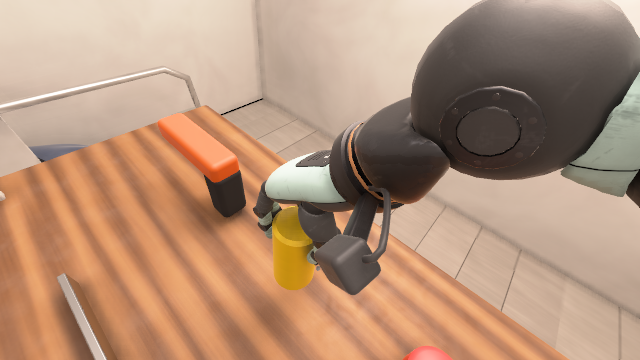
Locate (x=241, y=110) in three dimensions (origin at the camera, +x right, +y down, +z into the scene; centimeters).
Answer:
(-66.9, -59.3, 219.3)

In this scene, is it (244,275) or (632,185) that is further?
(244,275)

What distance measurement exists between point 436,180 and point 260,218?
0.210 metres

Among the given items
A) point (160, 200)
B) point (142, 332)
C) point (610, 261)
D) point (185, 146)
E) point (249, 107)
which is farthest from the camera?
point (249, 107)

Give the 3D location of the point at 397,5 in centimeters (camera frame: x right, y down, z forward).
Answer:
(37.6, -84.6, 124.7)

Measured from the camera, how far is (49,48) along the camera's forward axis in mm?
1216

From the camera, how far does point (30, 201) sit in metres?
0.470

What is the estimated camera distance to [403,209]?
1.568m

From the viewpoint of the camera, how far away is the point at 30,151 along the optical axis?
1.097m

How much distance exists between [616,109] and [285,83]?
215.5 cm

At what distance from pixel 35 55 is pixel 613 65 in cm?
187.9

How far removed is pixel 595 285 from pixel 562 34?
1850 millimetres

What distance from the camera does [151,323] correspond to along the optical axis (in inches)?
13.83

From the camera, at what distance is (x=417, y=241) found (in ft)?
4.637

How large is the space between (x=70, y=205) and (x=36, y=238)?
7.1 centimetres

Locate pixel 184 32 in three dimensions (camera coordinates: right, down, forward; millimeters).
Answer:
(-848, -923, 1610)

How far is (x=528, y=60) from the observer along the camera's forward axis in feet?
0.256

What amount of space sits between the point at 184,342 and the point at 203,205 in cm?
23.4

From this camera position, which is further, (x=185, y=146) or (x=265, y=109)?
(x=265, y=109)

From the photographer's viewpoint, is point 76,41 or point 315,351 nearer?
point 315,351

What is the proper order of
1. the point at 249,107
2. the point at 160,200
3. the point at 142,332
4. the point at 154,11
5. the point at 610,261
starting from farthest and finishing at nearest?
1. the point at 249,107
2. the point at 154,11
3. the point at 610,261
4. the point at 160,200
5. the point at 142,332

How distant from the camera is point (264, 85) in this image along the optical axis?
7.411ft

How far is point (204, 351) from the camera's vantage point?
33.4 centimetres
